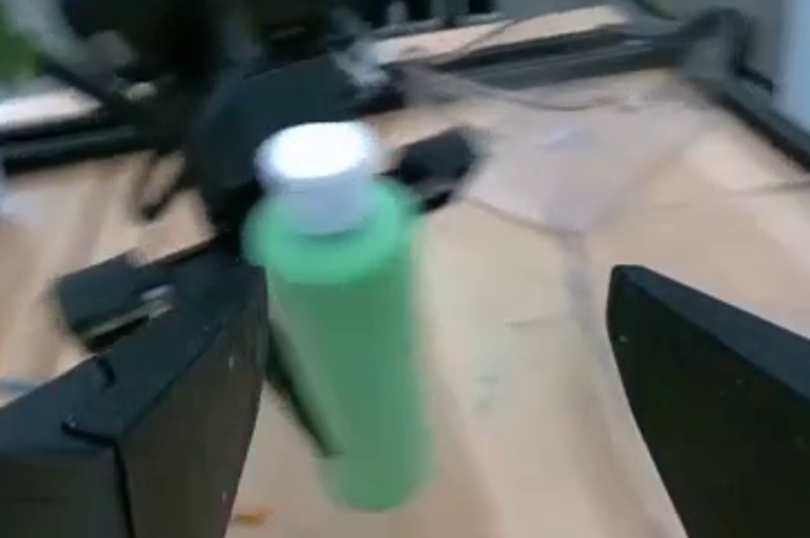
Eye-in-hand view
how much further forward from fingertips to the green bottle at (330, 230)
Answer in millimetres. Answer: About 104 millimetres along the axis.
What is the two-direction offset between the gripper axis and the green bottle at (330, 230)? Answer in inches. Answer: The gripper should go 0.9 inches left and 1.5 inches down.
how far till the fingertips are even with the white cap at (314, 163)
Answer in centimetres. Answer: Still 10.3 centimetres.
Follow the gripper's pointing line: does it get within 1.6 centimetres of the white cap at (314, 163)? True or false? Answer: false
